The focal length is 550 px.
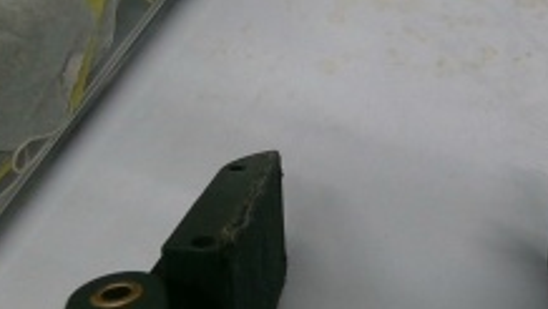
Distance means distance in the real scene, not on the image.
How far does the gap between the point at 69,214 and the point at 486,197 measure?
85 mm

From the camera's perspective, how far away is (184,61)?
141mm

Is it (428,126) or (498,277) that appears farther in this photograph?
(428,126)

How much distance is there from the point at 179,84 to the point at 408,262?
0.07 metres

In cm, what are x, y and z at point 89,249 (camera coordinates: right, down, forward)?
(-3.2, 1.7, 10.5)

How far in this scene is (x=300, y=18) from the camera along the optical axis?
145 millimetres

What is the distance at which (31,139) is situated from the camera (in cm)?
12.0

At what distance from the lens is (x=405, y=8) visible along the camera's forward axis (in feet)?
0.47

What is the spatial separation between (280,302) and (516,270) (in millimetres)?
42

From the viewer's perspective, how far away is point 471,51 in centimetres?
13.3

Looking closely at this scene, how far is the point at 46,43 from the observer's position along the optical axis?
0.12 m

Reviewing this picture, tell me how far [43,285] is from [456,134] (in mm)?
82

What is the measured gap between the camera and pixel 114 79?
0.14 m

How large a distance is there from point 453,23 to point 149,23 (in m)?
0.08

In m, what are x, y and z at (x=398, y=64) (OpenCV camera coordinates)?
(0.031, -0.022, 0.133)

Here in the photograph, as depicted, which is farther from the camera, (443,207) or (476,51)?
(476,51)

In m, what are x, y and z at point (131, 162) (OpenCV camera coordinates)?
(-0.030, 0.002, 0.127)

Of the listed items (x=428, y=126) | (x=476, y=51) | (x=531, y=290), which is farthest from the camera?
(x=476, y=51)

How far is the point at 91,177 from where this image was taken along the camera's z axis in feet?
0.41

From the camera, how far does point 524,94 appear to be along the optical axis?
11.4cm

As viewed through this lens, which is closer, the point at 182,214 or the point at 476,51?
the point at 182,214

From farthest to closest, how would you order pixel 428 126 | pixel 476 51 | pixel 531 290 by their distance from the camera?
pixel 476 51 > pixel 428 126 > pixel 531 290
